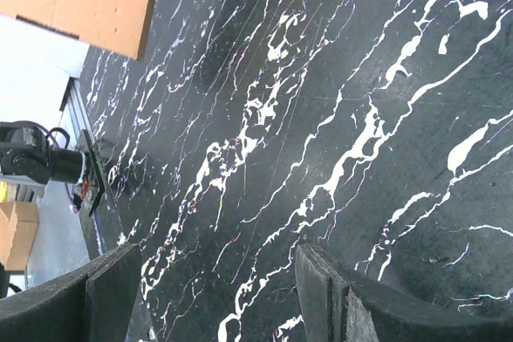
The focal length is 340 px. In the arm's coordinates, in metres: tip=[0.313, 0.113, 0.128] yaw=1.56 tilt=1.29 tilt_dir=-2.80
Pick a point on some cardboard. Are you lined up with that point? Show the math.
Cardboard: at (114, 25)
Going straight down, the gripper lands at: (351, 265)
Offset right in the image ≈ -0.190 m
Offset up in the image ≈ 0.256 m
Image right, in the arm's axes = (cos(yaw), sin(yaw)) = (cos(1.56), sin(1.56)) = (0.011, 1.000)
Image up, in the arm's axes = (-sin(yaw), cos(yaw)) = (-1.000, 0.011)
Move = offset right × image right + offset up × image up = -0.190 × (0.011, 1.000) + 0.256 × (-1.000, 0.011) = (-0.258, -0.187) m
Target = tip + move = (0.313, 0.113) + (-0.258, -0.187) = (0.055, -0.074) m
Distance to move = √((-0.258)² + (-0.187)²) = 0.319 m
Lined up (within 0.02 m)? 0.319 ≥ 0.02, so no
